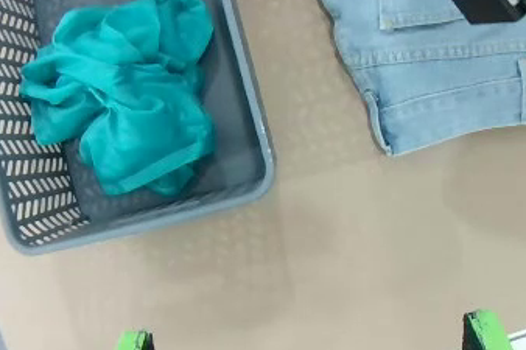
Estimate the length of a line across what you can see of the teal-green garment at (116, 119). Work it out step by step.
Real size: about 16.1 cm
Opposite edges: (115, 7), (118, 194)
Apparent size = sqrt((118 - 115)^2 + (194 - 7)^2) = 187 px
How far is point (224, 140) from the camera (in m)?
0.52
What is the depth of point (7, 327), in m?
0.55
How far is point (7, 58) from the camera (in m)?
0.46
